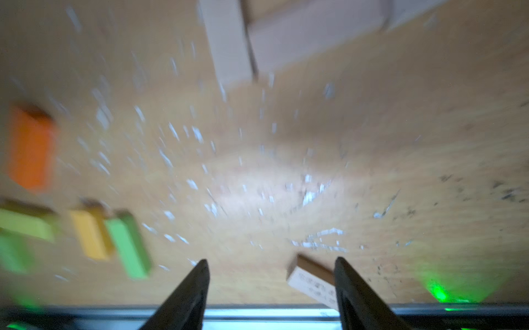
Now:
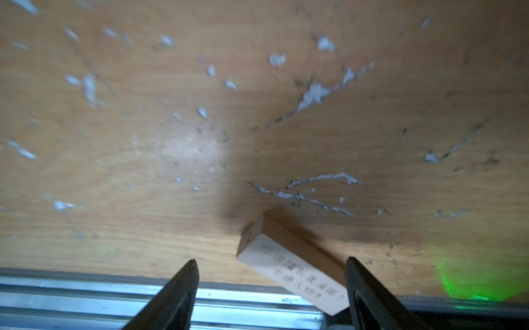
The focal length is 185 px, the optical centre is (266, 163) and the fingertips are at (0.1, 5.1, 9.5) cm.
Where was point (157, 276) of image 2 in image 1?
[242, 302]
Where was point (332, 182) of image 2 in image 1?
[329, 233]
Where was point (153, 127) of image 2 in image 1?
[239, 220]
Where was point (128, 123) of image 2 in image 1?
[228, 220]
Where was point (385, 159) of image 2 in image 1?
[353, 219]
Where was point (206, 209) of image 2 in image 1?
[266, 257]
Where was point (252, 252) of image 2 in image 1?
[294, 278]
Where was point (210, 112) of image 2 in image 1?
[264, 210]
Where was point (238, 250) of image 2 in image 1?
[286, 279]
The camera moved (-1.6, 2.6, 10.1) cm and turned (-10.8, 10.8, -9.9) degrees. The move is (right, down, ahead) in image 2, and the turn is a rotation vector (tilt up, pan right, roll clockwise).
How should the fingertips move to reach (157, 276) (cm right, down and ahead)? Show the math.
In image 1: (242, 302)
Lens distortion: small, but non-square pixels can throw off triangulation
Depth by eye ≈ 13.1 cm
Right of the camera ≈ -7.7 cm
Down from the camera ≈ 7.5 cm
From the fingertips = (right, down, depth) - fingertips = (-7.7, 7.5, 13.1) - (0.1, 5.1, 9.5) = (-7.8, 2.4, 3.6) cm
Would closing now pinch that exact spot? no
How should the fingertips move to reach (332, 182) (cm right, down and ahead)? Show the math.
In image 1: (329, 233)
Lens distortion: small
Without the rotation = (329, 233) rotated by (10.8, -10.8, 9.9) degrees = (281, 199)
Shift in x = 281 - 332 = -51 px
Pixels from centre = 281 - 266 = 15 px
Depth = (focal length × move right - pixels from centre × move ahead) / shift = (185 × (-1.6) - 15 × 10.1) / (-51) = (-296 - 151.5) / (-51) = -447.5 / (-51) = 8.8 cm
Right of the camera = (x - centre x) × depth / focal length = (332 - 266) × 8.8 / 185 = 3.1 cm
Down from the camera = (y - centre y) × depth / focal length = (182 - 163) × 8.8 / 185 = 0.9 cm
From the fingertips = (right, down, depth) - fingertips = (3.1, 0.9, 8.8) - (0.1, 5.1, 9.5) = (3.0, -4.2, -0.7) cm
Would closing now pinch that exact spot? no
